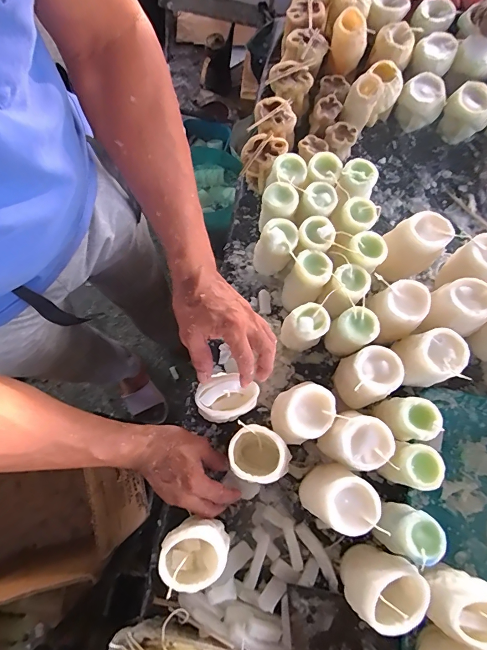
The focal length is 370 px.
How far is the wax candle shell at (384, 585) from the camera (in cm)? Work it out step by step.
Endpoints: (383, 550), (383, 636)
True size ~ 9.9 cm
Apparent size = 636 - 550 = 86 px
Depth = focal length * true size / apparent size = 370 * 9.9 / 86 = 42.6 cm
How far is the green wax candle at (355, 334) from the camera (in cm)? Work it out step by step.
Endpoints: (325, 347), (376, 316)
True size ~ 8.4 cm
Apparent size = sqrt((376 - 325)**2 + (347 - 316)**2) = 60 px
Depth = focal length * true size / apparent size = 370 * 8.4 / 60 = 51.8 cm
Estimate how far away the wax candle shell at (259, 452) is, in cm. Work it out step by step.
Endpoints: (228, 455), (291, 455)
True size ~ 8.1 cm
Apparent size = 291 - 228 = 63 px
Depth = focal length * true size / apparent size = 370 * 8.1 / 63 = 47.6 cm
